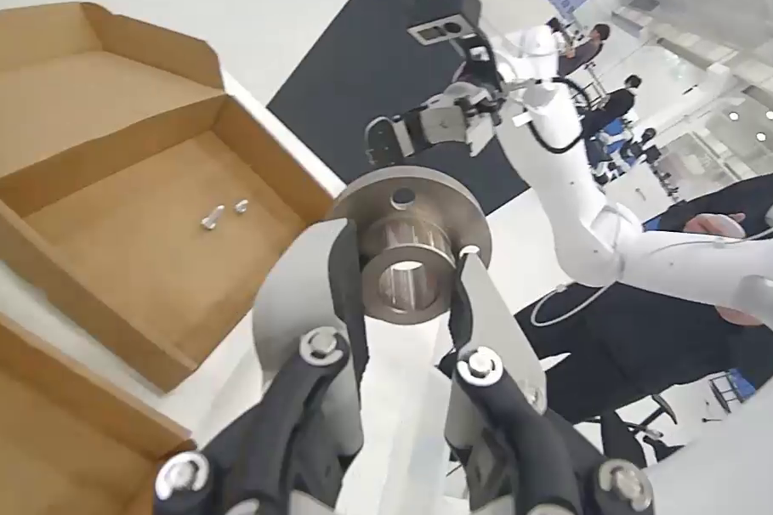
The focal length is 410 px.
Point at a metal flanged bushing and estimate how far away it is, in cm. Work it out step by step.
Location: (417, 217)
Endpoints: (389, 167), (443, 312)
Apparent size = √((443 − 389)² + (312 − 167)²) = 155 px
Actual size ≈ 5.0 cm
Distance = focal length × actual size / apparent size = 410 × 5.0 / 155 = 13.2 cm
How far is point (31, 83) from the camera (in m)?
0.426
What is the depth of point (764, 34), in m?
5.346
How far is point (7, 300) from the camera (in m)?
0.320
